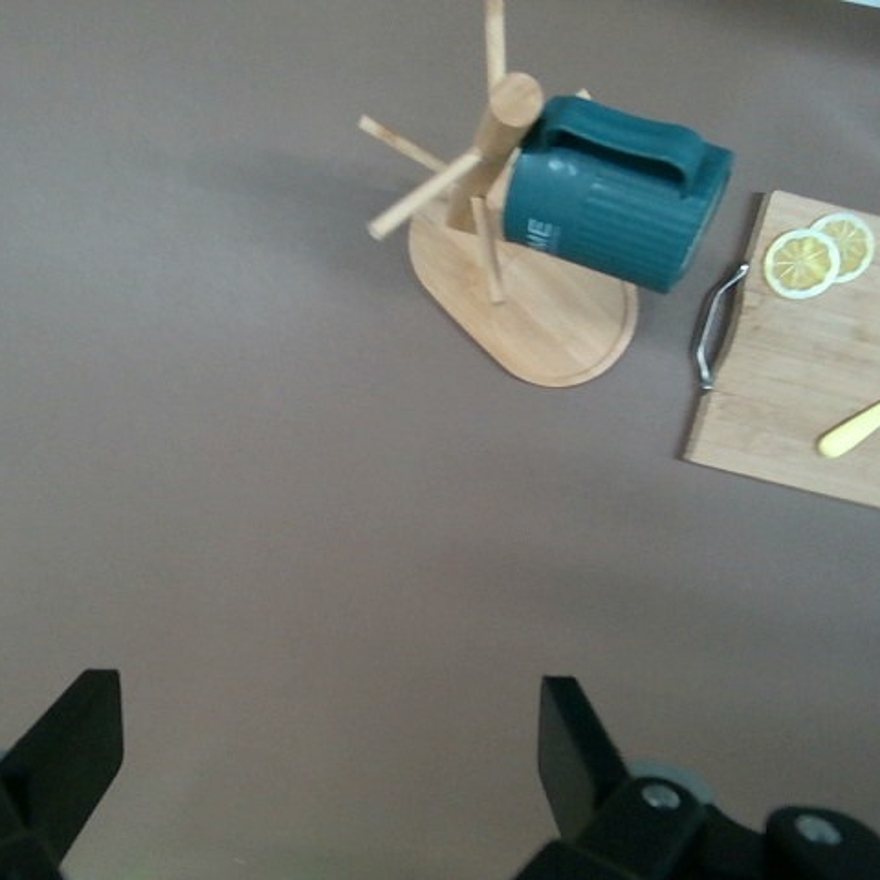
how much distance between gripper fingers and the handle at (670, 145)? 11.8 in
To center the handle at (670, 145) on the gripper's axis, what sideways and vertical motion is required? right: 5.8 in and up: 7.4 in
